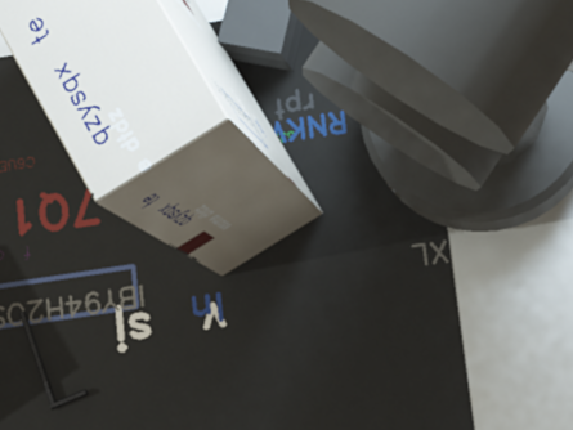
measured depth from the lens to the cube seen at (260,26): 770 millimetres
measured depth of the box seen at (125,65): 600 millimetres
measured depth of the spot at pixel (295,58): 795 millimetres
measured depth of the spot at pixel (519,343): 750 millimetres
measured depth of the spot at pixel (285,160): 744 millimetres
